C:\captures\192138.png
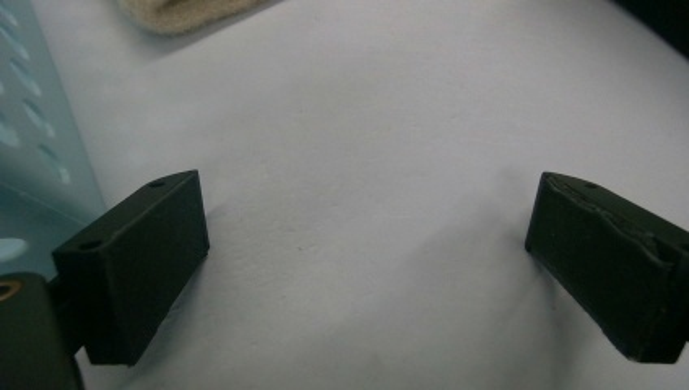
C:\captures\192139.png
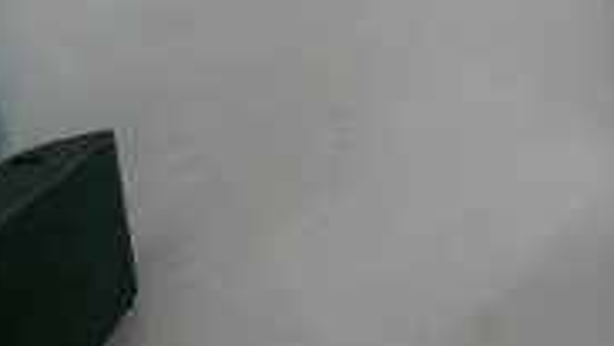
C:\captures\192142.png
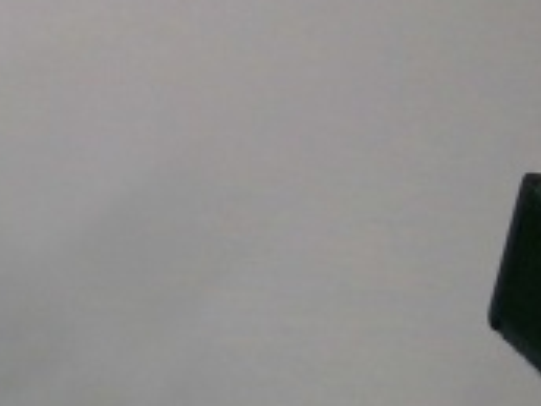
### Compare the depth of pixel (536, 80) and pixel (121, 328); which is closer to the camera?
That would be pixel (121, 328).

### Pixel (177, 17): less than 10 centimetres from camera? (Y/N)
N.

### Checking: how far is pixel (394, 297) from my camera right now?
The camera is 24.4 centimetres from pixel (394, 297).

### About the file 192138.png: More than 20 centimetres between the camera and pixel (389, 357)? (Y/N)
N.

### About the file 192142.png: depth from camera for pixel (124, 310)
Roughly 21.5 centimetres from the viewpoint.

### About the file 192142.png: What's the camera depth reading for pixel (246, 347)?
Somewhere near 22.1 centimetres.

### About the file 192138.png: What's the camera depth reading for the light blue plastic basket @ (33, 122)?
It's 8.3 centimetres away.

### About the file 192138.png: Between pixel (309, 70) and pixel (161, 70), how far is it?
The distance is about 5.2 centimetres.

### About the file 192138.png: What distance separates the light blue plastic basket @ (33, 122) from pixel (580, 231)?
About 12.5 centimetres, straight-line.

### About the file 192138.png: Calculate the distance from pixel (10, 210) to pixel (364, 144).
Straight line: 8.7 centimetres.

